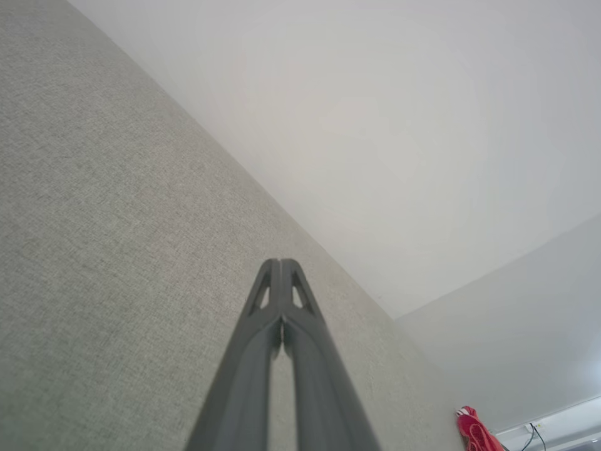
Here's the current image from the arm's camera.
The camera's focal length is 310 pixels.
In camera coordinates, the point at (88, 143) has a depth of 9 in.
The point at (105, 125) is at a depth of 11 in.
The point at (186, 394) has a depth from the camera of 7 in.
